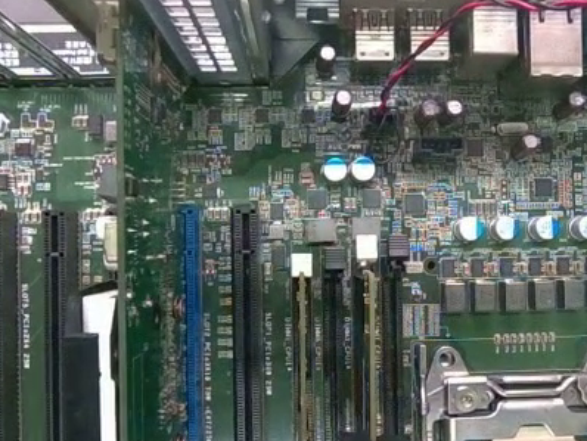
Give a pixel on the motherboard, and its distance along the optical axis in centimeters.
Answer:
(487, 155), 20.1 centimeters

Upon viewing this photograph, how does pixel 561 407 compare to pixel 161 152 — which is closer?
pixel 161 152

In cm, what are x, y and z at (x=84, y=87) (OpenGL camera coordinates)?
(-7.1, 4.5, -20.6)

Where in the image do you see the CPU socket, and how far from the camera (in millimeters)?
(534, 440), 189 millimeters

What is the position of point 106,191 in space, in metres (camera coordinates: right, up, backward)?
(-0.043, 0.007, -0.140)

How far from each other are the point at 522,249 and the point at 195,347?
116 mm

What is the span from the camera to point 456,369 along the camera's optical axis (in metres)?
0.196

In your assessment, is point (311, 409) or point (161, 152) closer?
point (161, 152)

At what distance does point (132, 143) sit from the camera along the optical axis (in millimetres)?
137

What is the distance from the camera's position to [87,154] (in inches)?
8.05

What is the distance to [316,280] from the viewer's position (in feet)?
0.649

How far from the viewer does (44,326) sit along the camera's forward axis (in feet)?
0.658

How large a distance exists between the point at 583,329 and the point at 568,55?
94 mm

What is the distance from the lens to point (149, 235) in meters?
0.149

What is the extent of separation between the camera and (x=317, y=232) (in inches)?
7.70

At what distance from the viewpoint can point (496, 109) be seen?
7.94 inches

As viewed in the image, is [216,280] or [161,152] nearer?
[161,152]

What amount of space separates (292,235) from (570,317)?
10.1 centimetres

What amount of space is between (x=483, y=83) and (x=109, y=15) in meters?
0.126
